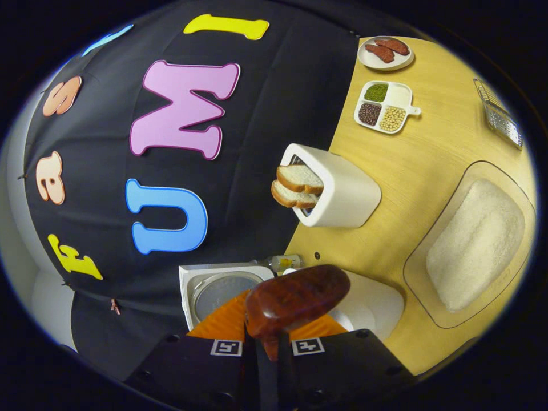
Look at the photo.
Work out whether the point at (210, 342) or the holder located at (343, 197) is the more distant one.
The holder located at (343, 197) is more distant.
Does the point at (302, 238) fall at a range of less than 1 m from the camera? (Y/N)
Y
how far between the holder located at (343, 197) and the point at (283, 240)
Around 47.9 cm, point to point.
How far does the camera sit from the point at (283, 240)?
Estimated at 74.1 cm.
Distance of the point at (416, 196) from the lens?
27.5 cm.
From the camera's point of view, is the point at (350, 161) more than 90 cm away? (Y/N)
N
